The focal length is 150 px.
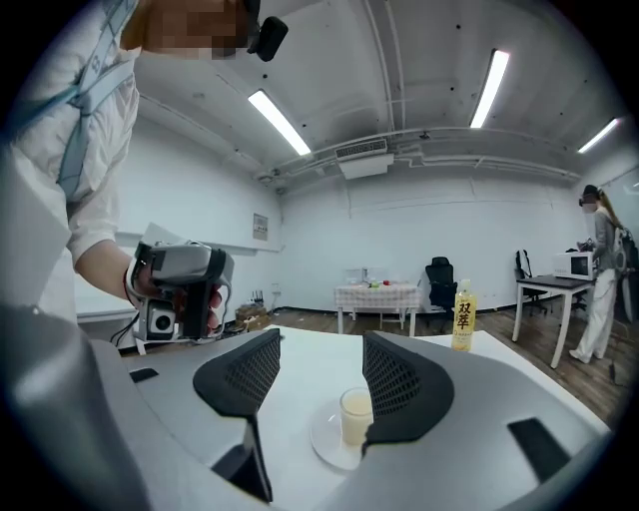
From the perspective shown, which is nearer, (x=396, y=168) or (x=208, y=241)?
(x=208, y=241)

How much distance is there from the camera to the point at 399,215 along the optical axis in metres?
2.534

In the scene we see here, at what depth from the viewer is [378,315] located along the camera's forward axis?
2610 mm

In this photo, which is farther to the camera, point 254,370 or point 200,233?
point 200,233

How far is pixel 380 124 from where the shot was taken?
1904 millimetres

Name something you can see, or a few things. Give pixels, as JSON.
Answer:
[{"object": "cup", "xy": [356, 416]}]

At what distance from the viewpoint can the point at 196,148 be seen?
164.7cm

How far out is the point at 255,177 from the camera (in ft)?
8.882

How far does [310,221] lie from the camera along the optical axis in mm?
3243

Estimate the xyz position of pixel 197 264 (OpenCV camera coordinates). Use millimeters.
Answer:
(-92, 8, 93)

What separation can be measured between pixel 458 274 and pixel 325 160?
316.9cm

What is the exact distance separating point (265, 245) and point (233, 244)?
0.764m

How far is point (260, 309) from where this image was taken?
2574 mm

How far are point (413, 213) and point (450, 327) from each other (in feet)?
6.597

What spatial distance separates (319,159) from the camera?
2.640 m

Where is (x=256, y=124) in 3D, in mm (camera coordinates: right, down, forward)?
(-1000, -2024, 1788)

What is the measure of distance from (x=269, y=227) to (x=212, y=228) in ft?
4.275

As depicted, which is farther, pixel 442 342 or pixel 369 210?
pixel 369 210
